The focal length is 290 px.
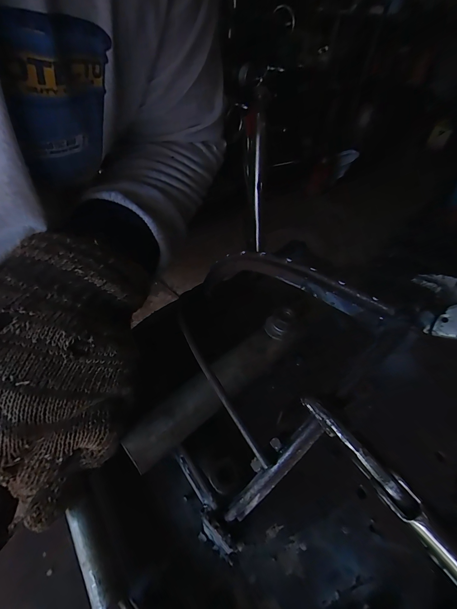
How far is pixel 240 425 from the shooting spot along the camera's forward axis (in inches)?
6.37

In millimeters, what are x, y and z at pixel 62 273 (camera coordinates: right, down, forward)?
(-99, -18, 175)

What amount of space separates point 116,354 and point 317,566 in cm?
18.8

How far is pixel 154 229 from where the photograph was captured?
0.729 ft

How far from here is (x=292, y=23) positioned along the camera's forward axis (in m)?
1.711

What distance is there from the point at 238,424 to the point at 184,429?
53mm

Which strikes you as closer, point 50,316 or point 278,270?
point 50,316

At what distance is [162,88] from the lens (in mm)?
221

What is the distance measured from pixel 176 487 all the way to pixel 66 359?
0.120 m

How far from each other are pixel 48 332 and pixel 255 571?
0.194 meters

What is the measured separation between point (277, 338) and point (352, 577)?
16.2 cm

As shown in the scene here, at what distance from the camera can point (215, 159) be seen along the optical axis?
0.300 metres

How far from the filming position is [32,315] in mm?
164

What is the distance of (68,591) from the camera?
17.1cm

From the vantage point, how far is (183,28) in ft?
0.626

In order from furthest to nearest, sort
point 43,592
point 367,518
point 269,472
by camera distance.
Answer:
point 367,518
point 43,592
point 269,472

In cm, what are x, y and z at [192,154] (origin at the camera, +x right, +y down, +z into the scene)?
(-3.3, -14.0, 27.5)

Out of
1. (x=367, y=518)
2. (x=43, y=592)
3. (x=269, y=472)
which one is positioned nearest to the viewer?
(x=269, y=472)

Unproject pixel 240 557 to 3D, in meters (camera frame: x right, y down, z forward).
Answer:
(0.008, 0.162, 0.188)

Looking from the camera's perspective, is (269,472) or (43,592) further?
(43,592)

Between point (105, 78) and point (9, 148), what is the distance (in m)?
0.069

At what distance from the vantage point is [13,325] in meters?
0.161
